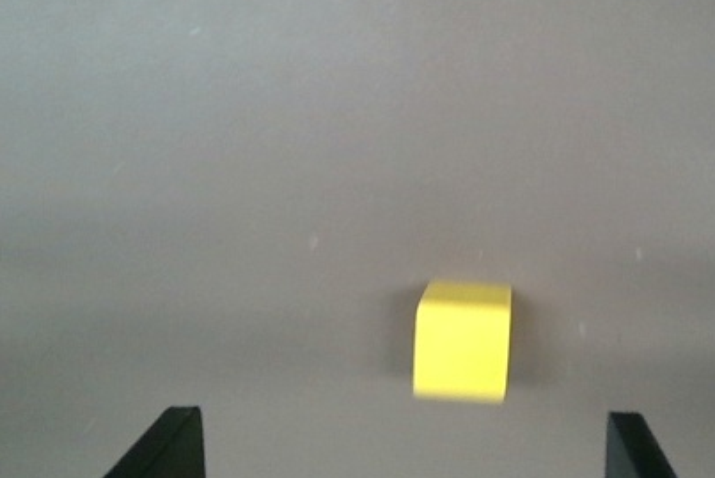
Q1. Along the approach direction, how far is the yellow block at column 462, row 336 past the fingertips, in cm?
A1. approx. 19 centimetres

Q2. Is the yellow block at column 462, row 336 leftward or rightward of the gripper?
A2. right

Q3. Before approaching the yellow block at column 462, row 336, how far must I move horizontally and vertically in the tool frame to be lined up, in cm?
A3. right by 2 centimetres and down by 5 centimetres

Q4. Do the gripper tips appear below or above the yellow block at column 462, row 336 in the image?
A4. below

